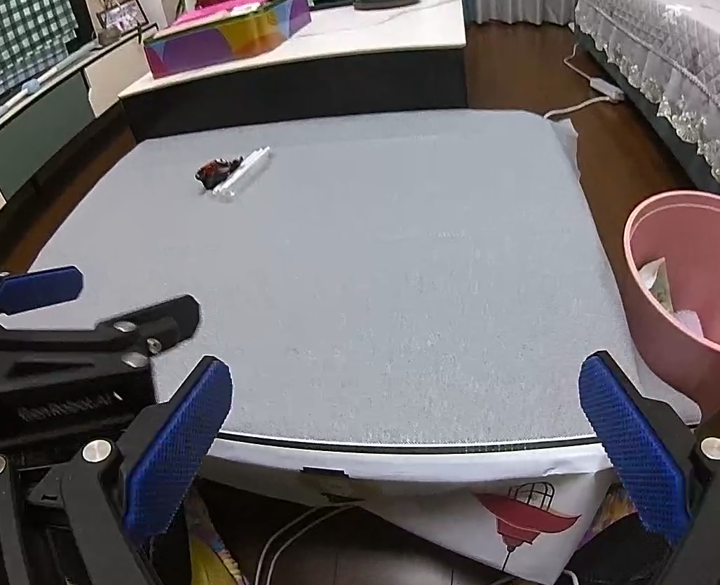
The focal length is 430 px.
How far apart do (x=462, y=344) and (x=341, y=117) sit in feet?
1.34

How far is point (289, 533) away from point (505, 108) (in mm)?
1245

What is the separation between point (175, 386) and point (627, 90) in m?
1.37

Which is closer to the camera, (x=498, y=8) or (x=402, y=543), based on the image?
(x=402, y=543)

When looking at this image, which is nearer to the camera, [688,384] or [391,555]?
[688,384]

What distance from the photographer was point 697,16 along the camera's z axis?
1.842ft

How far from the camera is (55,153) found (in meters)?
1.26

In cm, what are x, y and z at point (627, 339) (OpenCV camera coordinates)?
(19.4, 3.9, 27.1)

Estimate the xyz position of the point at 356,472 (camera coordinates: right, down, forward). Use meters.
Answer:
(-0.004, 0.114, 0.257)

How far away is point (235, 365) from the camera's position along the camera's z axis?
0.32m

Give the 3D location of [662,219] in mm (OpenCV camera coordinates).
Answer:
(357, -78, 413)

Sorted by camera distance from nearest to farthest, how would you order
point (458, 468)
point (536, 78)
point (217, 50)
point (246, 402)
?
point (458, 468)
point (246, 402)
point (217, 50)
point (536, 78)

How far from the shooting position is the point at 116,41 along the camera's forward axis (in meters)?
1.44

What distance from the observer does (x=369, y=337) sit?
31.9 cm

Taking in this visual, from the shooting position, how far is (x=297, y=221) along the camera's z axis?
1.409 feet

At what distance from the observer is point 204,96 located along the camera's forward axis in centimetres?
59.2

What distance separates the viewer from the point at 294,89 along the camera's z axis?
0.56m

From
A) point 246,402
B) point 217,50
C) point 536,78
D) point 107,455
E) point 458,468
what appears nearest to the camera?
point 107,455

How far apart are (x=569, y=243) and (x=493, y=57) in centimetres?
155.0

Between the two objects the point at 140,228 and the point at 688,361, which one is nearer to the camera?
the point at 688,361

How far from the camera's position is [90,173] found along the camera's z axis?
1424 mm

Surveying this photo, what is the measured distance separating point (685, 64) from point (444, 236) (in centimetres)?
79.3

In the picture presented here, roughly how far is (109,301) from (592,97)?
1440 millimetres
